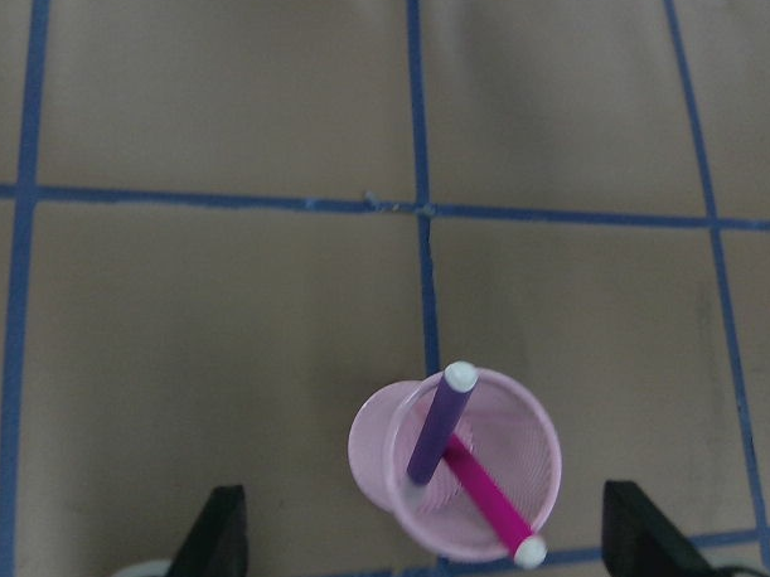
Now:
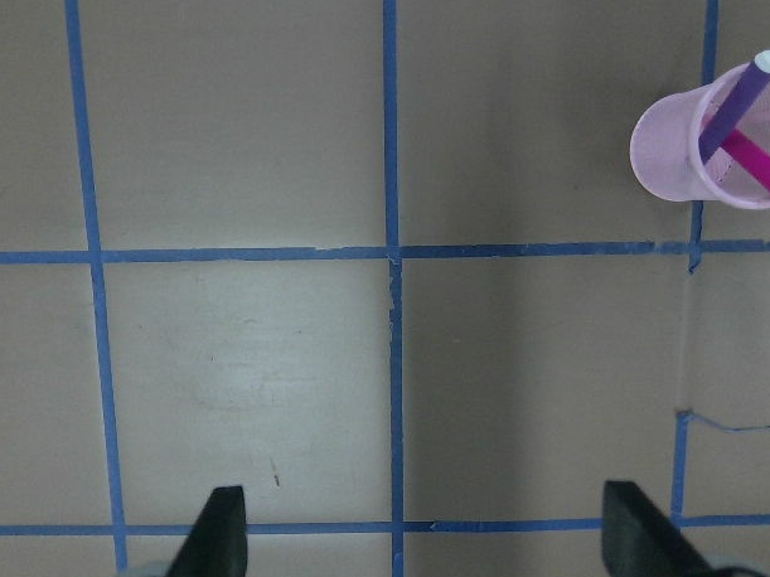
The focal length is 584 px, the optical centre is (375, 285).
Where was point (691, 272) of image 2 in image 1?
out of view
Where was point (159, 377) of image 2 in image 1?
out of view
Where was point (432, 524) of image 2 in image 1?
out of view
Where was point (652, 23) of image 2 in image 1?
[364, 299]
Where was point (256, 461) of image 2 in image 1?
out of view
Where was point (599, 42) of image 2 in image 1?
[304, 319]
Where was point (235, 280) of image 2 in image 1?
out of view
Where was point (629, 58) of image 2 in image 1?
[341, 338]
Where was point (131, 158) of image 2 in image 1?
out of view
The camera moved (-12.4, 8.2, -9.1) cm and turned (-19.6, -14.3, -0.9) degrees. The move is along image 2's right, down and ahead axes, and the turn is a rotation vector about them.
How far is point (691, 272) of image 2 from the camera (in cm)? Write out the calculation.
Same point in image 1: out of view, so can't triangulate
Depth ≈ 47.4 cm
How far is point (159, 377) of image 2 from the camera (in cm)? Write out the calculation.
Same point in image 1: out of view, so can't triangulate
Depth ≈ 48.8 cm
